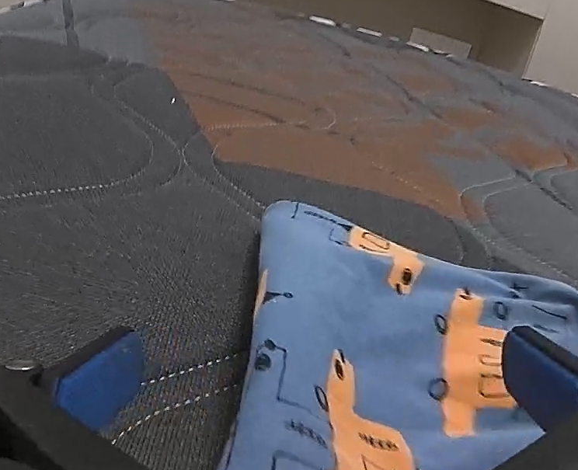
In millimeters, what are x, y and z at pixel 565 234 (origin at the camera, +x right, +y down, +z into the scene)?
(259, 2, 505)

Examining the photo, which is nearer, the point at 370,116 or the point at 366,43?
the point at 370,116

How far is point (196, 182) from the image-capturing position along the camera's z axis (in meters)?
0.43

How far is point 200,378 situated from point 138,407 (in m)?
0.03

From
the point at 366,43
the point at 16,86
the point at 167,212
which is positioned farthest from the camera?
the point at 366,43

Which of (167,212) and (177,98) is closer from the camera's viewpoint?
(167,212)

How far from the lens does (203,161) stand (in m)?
0.46

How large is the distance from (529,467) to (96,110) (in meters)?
0.50

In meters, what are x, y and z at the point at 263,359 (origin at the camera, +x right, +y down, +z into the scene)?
(-0.009, 0.044, 0.206)

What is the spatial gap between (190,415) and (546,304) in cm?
19.0

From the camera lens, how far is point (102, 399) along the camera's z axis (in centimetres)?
12.2

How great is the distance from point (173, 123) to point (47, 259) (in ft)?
0.79

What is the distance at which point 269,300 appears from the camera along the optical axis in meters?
0.24

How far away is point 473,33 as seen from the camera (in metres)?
1.93

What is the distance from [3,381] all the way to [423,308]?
0.715ft

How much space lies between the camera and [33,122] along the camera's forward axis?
1.470ft

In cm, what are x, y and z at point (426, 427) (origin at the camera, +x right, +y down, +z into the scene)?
(5.5, 7.9, 22.4)

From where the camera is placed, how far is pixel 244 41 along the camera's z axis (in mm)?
871

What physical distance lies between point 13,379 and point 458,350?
217 mm

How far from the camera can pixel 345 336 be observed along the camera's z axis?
245 millimetres

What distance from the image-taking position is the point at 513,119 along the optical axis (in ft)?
2.87

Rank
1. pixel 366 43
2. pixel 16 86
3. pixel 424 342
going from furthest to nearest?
pixel 366 43, pixel 16 86, pixel 424 342

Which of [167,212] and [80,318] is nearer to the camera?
[80,318]
